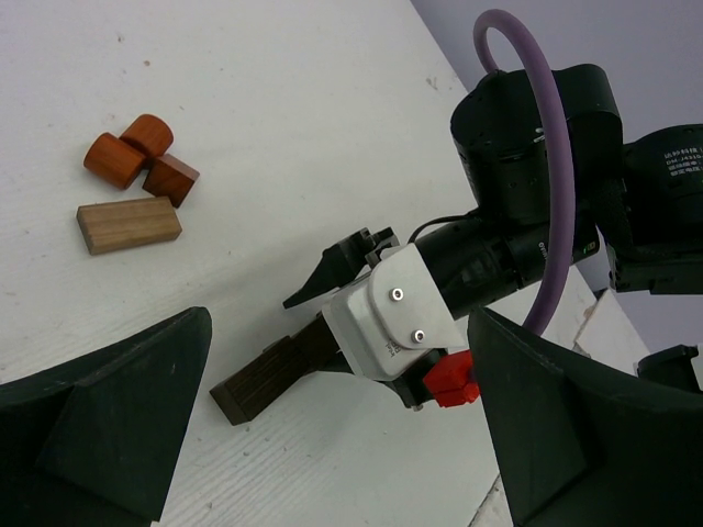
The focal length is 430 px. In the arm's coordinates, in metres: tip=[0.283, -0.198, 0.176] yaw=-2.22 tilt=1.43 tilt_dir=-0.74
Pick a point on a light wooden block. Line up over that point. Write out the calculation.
Light wooden block: at (127, 225)
Where the gripper would land: (188, 429)
Gap right in the picture ≈ -0.070 m
Gap up in the picture ≈ 0.121 m
Picture right, in the arm's axes = (cos(yaw), sin(yaw)) = (cos(-2.22), sin(-2.22)) = (-0.605, -0.797)
Picture up, in the arm's axes = (-sin(yaw), cos(yaw)) = (0.797, -0.605)
Move = gap right * picture right + gap up * picture up = -0.070 * (-0.605, -0.797) + 0.121 * (0.797, -0.605) = (0.139, -0.017) m
Goal = tip + move = (0.283, -0.198) + (0.139, -0.017) = (0.422, -0.215) m
Distance to move = sqrt(0.139^2 + (-0.017)^2) = 0.140 m
Lined up already (within 0.02 m)? 0.140 >= 0.02, so no
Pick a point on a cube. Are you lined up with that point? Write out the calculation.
Cube: at (137, 157)
Where the gripper would land: (188, 429)
Gap right in the picture ≈ -0.079 m
Gap up in the picture ≈ 0.167 m
Picture right, in the arm's axes = (cos(yaw), sin(yaw)) = (cos(-2.22), sin(-2.22)) = (-0.605, -0.797)
Picture up, in the arm's axes = (-sin(yaw), cos(yaw)) = (0.797, -0.605)
Move = gap right * picture right + gap up * picture up = -0.079 * (-0.605, -0.797) + 0.167 * (0.797, -0.605) = (0.181, -0.038) m
Goal = tip + move = (0.283, -0.198) + (0.181, -0.038) = (0.464, -0.236) m
Distance to move = sqrt(0.181^2 + (-0.038)^2) = 0.185 m
Lined up (within 0.02 m)? 0.185 >= 0.02, so no
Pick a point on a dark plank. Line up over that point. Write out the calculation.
Dark plank: at (269, 379)
Where the gripper would land: (188, 429)
Gap right in the picture ≈ 0.040 m
Gap up in the picture ≈ 0.032 m
Picture right, in the arm's axes = (cos(yaw), sin(yaw)) = (cos(-2.22), sin(-2.22)) = (-0.605, -0.797)
Picture up, in the arm's axes = (-sin(yaw), cos(yaw)) = (0.797, -0.605)
Move = gap right * picture right + gap up * picture up = 0.040 * (-0.605, -0.797) + 0.032 * (0.797, -0.605) = (0.001, -0.051) m
Goal = tip + move = (0.283, -0.198) + (0.001, -0.051) = (0.284, -0.249) m
Distance to move = sqrt(0.001^2 + (-0.051)^2) = 0.051 m
Lined up already (within 0.02 m)? 0.051 >= 0.02, so no
